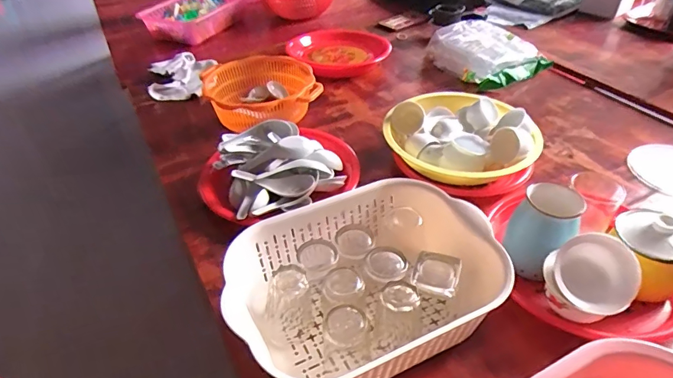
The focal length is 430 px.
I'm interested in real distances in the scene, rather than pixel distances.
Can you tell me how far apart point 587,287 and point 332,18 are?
1.163m

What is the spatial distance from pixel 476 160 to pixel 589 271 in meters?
0.247

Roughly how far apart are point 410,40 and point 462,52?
9.54 inches

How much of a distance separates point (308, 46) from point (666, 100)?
2.690ft

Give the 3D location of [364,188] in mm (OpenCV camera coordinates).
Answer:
(36, 0, 568)

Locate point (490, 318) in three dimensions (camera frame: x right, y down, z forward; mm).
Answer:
(184, 155, 515)

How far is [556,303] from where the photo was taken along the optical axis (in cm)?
48.5

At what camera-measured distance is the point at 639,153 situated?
768 mm

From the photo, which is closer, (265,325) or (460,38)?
(265,325)

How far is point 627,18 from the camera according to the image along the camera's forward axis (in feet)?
4.180

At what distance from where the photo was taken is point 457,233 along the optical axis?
53.4 cm

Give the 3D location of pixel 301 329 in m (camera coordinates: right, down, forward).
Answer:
(-0.043, 0.170, 0.517)

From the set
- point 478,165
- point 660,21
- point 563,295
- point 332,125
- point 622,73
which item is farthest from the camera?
point 660,21

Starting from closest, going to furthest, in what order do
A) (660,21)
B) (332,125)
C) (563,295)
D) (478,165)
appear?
(563,295), (478,165), (332,125), (660,21)

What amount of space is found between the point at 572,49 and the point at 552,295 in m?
0.848

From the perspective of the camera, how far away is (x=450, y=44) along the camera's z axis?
1049mm

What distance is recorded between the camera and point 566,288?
0.474 metres

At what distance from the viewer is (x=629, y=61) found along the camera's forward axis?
103.8 centimetres

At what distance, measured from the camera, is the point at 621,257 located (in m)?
0.461

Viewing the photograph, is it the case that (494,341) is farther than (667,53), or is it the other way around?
(667,53)

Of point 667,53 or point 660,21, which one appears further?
point 660,21

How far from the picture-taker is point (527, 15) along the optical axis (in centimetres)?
128.6

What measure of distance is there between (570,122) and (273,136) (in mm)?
595
